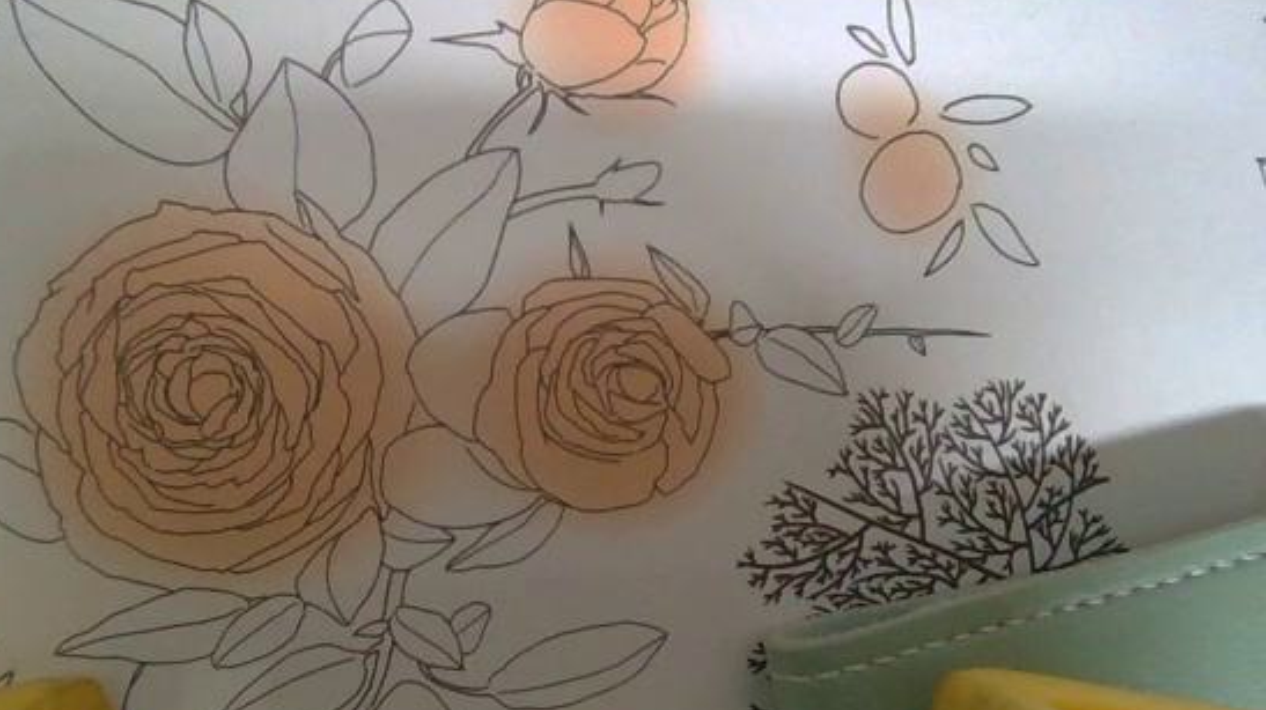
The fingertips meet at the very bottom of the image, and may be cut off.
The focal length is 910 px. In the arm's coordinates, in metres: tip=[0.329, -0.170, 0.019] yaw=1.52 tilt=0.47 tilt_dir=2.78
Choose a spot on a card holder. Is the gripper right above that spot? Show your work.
Card holder: pixel (1165, 618)
Spot straight below the gripper: (541, 685)
Gap right in the picture ≈ 0.066 m
Gap up in the picture ≈ 0.008 m
Picture right, in the arm's axes = (cos(yaw), sin(yaw)) = (cos(1.52), sin(1.52)) = (0.051, 0.999)
Picture up, in the arm's axes = (-sin(yaw), cos(yaw)) = (-0.999, 0.051)
Move = gap right × picture right + gap up × picture up = 0.066 × (0.051, 0.999) + 0.008 × (-0.999, 0.051) = (-0.005, 0.066) m
Target = tip + move = (0.329, -0.170) + (-0.005, 0.066) = (0.324, -0.104) m
Length of the move = √((-0.005)² + 0.066²) = 0.066 m
Lined up (within 0.02 m)? 0.066 ≥ 0.02, so no
